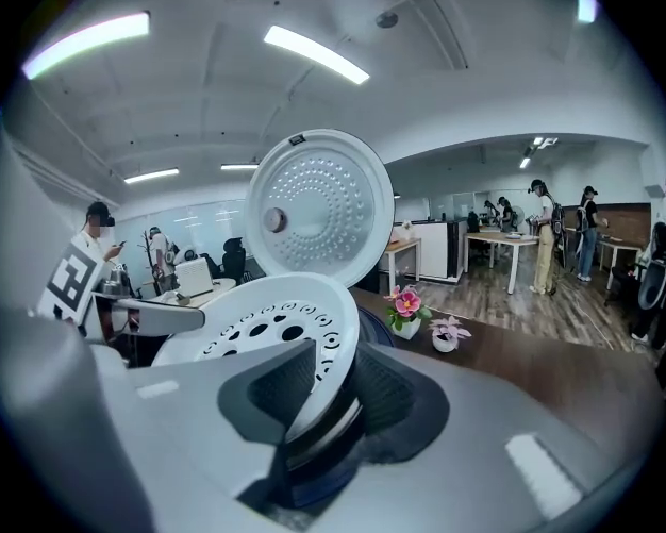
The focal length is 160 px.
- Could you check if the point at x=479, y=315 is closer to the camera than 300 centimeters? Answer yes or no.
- Yes
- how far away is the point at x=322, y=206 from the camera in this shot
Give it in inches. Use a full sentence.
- The range from the camera to the point at x=322, y=206 is 9 inches.
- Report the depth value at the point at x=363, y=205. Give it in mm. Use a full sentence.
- Along the camera's viewing axis, the point at x=363, y=205 is 216 millimeters out.
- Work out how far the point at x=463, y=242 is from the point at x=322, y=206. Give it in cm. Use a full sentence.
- The actual distance between the point at x=463, y=242 and the point at x=322, y=206 is close to 310 centimeters.
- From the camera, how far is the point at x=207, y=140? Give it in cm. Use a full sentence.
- Relative to the camera, the point at x=207, y=140 sits at a depth of 268 centimeters.
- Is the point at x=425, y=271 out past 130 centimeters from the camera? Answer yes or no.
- Yes
